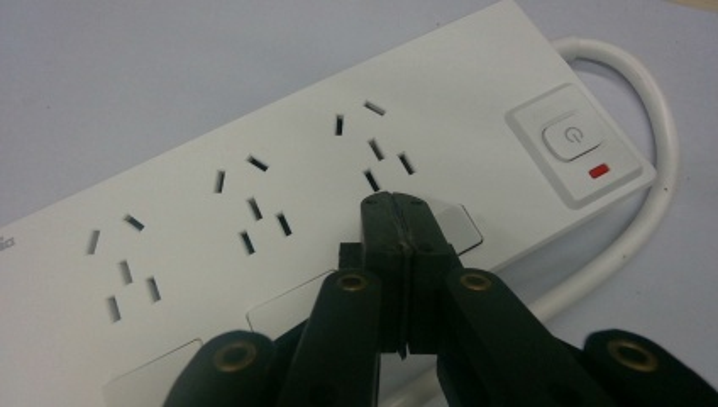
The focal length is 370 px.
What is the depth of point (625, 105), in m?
0.149
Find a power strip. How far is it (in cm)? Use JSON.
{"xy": [183, 255], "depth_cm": 11.4}
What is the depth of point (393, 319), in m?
0.079
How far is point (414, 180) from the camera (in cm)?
11.8
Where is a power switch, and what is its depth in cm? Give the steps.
Position in the image: (574, 134)
Endpoints: (564, 117), (582, 153)
Size in pixels = √((582 - 564)² + (153 - 117)²) = 40 px
True size ≈ 1.3 cm
Depth = focal length · true size / size in pixels = 370 · 1.3 / 40 = 12.0 cm
